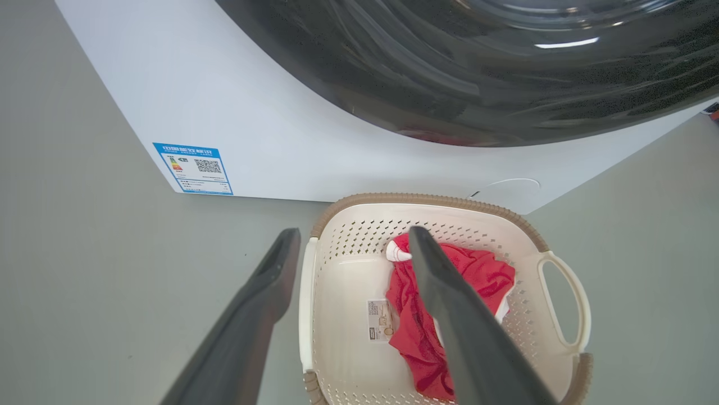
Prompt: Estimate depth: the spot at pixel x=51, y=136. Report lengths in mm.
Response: 398

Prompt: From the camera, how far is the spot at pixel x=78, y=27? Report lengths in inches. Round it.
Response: 7

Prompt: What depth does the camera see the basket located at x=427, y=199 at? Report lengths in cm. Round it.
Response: 33

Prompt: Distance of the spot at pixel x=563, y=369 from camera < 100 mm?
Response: No.

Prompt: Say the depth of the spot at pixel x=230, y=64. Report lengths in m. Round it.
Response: 0.21

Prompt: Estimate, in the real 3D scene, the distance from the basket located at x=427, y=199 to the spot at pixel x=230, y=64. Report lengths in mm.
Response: 243

